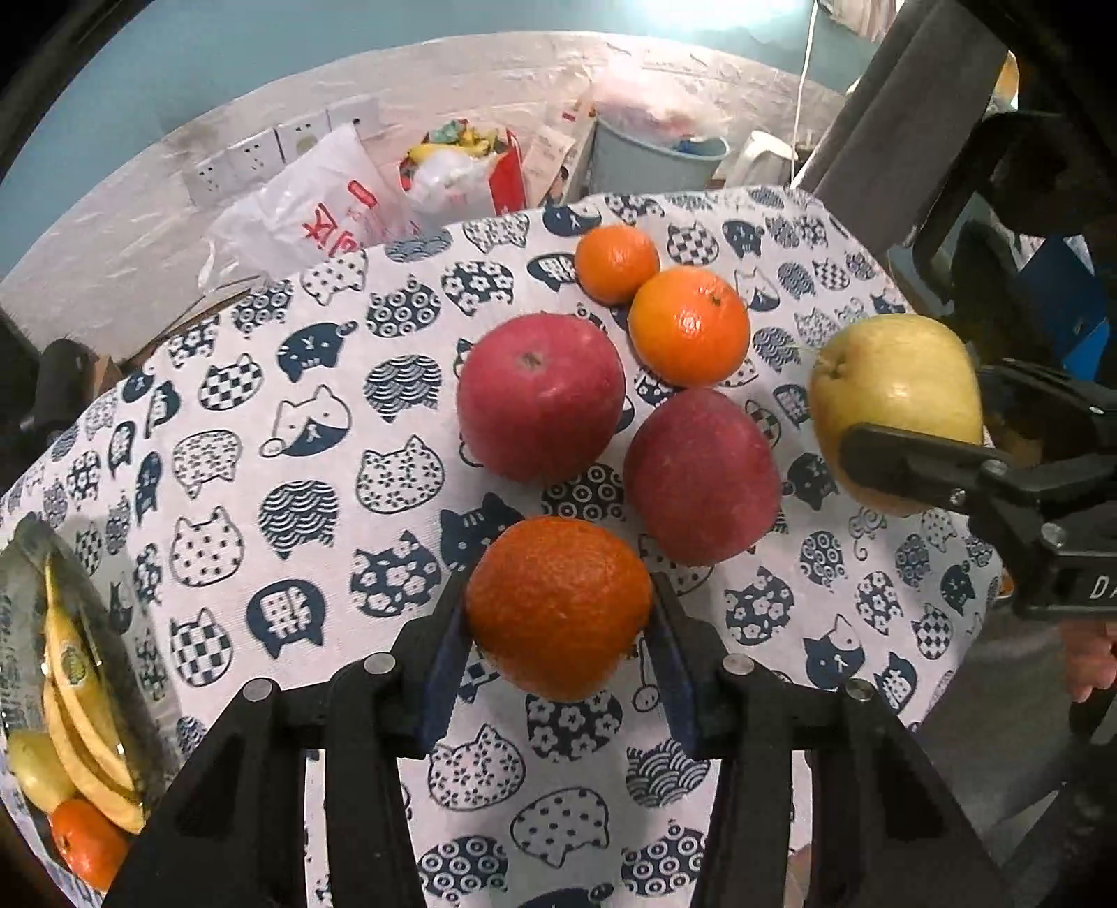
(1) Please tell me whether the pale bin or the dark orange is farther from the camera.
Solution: The pale bin
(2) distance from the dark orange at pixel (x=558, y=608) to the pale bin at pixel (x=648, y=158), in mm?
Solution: 680mm
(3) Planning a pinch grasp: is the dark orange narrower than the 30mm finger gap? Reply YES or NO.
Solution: NO
